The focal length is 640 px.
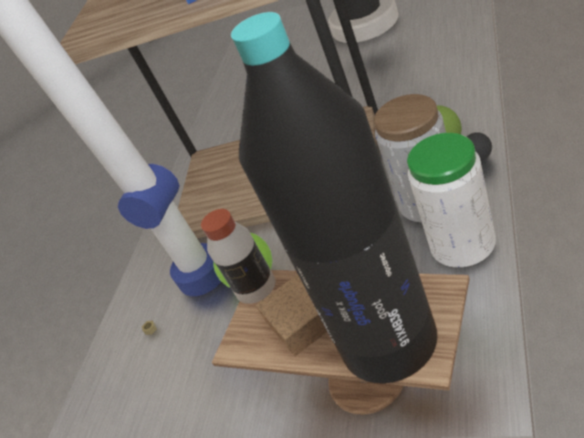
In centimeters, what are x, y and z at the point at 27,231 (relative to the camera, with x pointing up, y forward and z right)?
(-4.7, 247.8, -100.0)

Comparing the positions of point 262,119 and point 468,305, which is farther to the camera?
point 468,305

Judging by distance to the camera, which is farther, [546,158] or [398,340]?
[546,158]

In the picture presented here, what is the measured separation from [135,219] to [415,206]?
0.337 meters

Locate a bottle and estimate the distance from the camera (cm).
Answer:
(237, 256), 61.3 cm

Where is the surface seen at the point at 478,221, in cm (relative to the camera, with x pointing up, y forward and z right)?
(-0.2, 68.4, 20.1)

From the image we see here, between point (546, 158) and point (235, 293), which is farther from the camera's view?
point (546, 158)

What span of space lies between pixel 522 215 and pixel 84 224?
1534 millimetres

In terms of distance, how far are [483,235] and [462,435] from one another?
21.9cm

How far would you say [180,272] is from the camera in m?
0.843

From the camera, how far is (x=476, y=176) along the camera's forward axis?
652 millimetres

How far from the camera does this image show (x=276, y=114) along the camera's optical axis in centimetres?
37.8

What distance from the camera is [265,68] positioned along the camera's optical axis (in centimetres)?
36.9

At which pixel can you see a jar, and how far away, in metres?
(452,199), 0.654 metres

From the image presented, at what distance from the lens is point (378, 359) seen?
511mm

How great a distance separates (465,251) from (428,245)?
0.073 metres

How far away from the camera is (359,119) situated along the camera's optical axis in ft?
1.307

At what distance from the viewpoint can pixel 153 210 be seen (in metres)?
0.747

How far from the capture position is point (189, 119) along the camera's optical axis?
2676mm

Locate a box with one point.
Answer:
(292,316)
